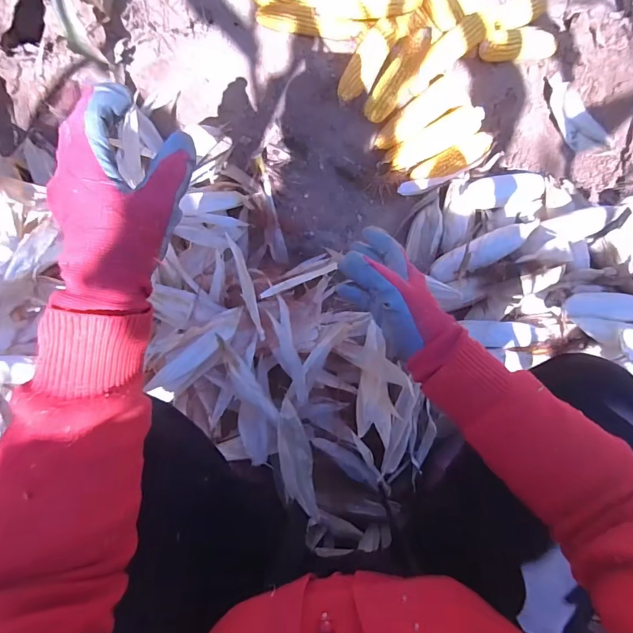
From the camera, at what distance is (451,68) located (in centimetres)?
78.0

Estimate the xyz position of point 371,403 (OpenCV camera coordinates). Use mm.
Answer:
(93, 144, 685)

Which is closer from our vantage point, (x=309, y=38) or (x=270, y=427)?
(x=270, y=427)

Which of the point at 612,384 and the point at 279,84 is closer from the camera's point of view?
the point at 612,384

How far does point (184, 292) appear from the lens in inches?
26.11

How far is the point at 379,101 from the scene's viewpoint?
722 millimetres

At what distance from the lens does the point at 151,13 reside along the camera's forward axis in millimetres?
802

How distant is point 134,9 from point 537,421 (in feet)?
3.229

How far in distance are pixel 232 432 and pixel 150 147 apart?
558 mm

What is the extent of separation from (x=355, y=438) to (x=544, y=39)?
870 millimetres

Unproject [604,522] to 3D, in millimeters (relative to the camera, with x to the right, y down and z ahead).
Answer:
(210, 150, 293)

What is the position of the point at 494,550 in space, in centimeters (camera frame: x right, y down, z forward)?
(17.5, 22.7, 40.2)

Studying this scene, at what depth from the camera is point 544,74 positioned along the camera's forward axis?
2.647 feet

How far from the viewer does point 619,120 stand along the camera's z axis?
2.680 feet

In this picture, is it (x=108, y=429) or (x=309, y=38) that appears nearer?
(x=108, y=429)

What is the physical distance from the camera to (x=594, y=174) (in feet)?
2.733

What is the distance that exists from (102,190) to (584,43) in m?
1.065

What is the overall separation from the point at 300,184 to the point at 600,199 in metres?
0.669

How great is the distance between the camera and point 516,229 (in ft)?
2.401

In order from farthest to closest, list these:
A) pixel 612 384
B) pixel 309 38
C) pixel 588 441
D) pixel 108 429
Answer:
pixel 309 38
pixel 612 384
pixel 588 441
pixel 108 429

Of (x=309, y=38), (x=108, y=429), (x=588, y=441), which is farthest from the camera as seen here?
(x=309, y=38)

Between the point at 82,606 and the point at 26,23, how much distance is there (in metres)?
0.996

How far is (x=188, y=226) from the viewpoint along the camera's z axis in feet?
2.444
